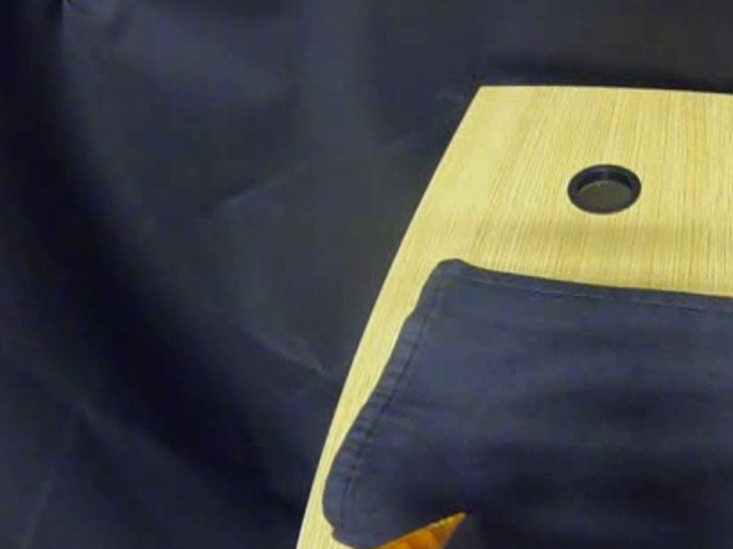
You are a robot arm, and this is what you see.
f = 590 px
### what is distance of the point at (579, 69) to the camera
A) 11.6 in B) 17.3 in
B

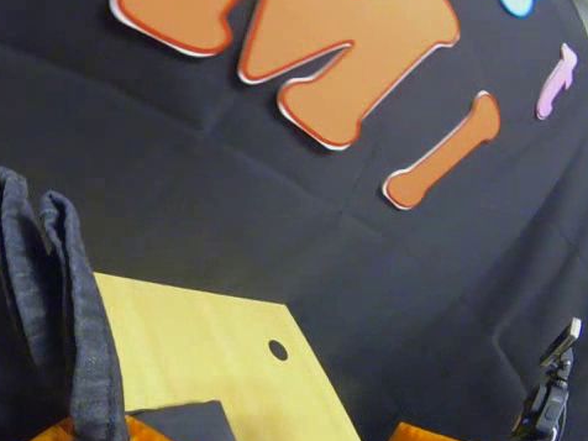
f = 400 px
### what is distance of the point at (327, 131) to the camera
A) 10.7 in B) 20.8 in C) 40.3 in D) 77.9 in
B

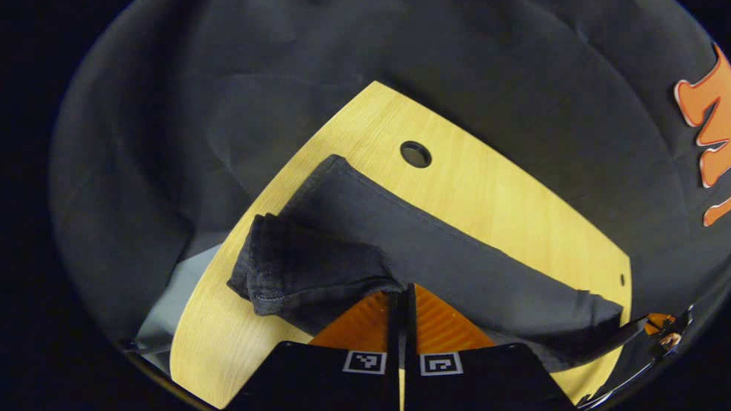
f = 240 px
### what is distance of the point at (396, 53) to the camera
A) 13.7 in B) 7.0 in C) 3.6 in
A

